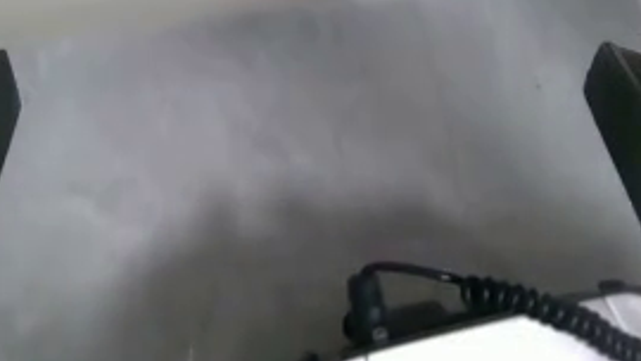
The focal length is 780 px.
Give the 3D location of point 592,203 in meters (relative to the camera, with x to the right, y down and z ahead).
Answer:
(0.285, 0.021, 0.851)

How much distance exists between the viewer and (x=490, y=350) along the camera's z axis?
20.94 inches

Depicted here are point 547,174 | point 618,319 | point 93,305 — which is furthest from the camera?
point 547,174

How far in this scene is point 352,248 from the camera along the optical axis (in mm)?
787

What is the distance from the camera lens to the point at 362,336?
546 millimetres

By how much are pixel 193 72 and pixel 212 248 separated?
0.576 ft

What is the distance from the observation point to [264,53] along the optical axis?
2.562 feet

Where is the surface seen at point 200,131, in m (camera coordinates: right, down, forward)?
(-0.121, -0.050, 0.761)

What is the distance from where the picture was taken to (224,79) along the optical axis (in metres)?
0.769

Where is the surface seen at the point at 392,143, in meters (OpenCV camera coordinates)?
(0.072, -0.040, 0.806)

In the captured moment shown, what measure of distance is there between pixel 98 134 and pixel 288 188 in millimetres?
195

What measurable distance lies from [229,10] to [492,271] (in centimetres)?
39.0

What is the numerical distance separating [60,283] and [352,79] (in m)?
0.353

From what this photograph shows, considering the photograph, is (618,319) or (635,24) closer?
(618,319)

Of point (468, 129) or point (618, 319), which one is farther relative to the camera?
point (468, 129)

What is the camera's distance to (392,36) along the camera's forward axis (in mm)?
815

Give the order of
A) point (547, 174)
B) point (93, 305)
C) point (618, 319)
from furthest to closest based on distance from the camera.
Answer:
point (547, 174) > point (93, 305) > point (618, 319)

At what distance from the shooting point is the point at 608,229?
852 millimetres

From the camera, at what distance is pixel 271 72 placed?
78.1cm

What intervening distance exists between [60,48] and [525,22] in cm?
49.6

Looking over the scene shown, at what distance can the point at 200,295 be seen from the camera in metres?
0.750

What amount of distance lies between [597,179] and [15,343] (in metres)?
0.614

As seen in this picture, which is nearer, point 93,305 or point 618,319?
point 618,319
